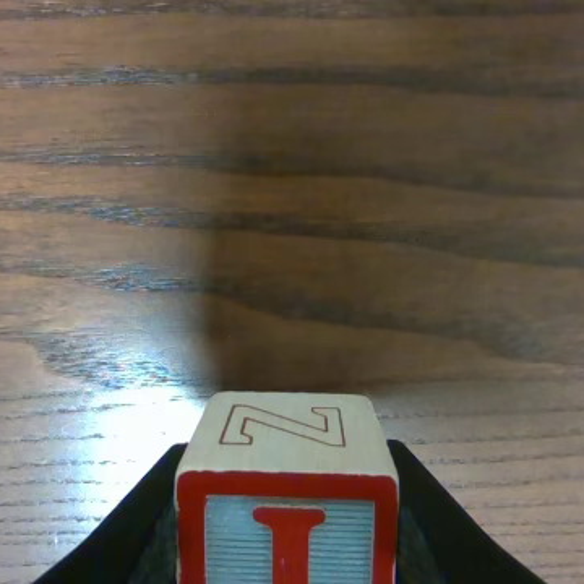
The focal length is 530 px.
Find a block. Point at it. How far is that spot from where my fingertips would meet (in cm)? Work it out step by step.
Where the fingertips would meet: pixel (276, 483), depth ~ 9.5 cm
Block: pixel (287, 476), depth ~ 7.0 cm
Ahead = object depth - fingertip depth = 7.0 - 9.5 = -2.5 cm
Right of the fingertips ~ 0.2 cm
Down from the fingertips ~ -1.0 cm
Straight-line distance = sqrt(ahead**2 + right**2 + down**2) = sqrt((-2.5)**2 + 0.2**2 + (-1.0)**2) = 2.7 cm
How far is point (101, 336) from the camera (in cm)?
11.1
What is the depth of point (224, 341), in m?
0.111
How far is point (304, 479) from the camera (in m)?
0.070
